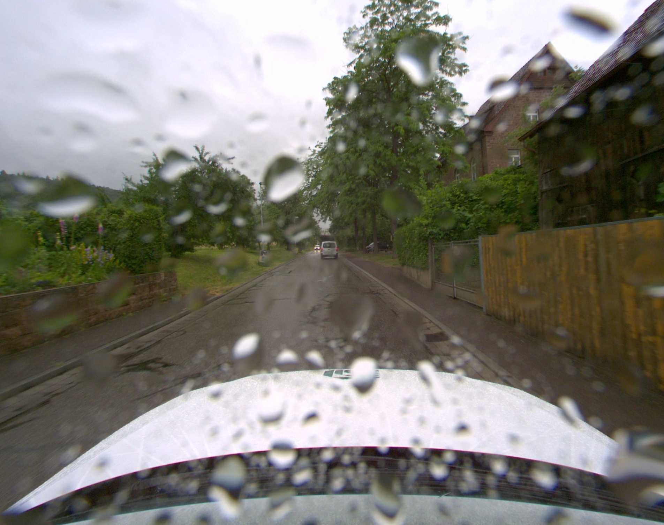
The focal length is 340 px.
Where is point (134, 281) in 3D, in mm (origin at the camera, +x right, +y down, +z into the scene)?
(-5101, 460, 9052)

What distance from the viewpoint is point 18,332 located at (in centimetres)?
575

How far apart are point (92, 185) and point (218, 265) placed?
268 inches

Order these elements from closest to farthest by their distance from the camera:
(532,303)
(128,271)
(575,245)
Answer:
1. (575,245)
2. (532,303)
3. (128,271)

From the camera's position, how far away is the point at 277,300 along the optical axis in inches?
378

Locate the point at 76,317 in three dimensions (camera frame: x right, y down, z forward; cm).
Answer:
(-501, 105, 697)

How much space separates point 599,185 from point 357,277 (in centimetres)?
937

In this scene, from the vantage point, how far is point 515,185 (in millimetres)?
10815

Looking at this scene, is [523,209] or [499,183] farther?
[499,183]

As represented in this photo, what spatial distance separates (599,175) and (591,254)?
4934mm

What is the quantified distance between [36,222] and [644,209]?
14.8 metres

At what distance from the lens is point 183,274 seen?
47.4 feet

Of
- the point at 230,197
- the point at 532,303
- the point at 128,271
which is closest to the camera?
the point at 532,303

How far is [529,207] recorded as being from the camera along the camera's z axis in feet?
32.8

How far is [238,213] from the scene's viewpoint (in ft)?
66.7

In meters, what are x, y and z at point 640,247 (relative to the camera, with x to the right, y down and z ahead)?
(2.98, -0.14, 3.12)

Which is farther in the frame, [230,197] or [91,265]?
[230,197]

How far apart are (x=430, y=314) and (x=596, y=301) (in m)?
3.44

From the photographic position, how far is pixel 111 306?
7.99 meters

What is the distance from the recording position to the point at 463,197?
10597mm

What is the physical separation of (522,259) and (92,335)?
24.9 feet

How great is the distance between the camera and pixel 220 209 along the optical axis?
17208 mm

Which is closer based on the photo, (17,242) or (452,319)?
(452,319)
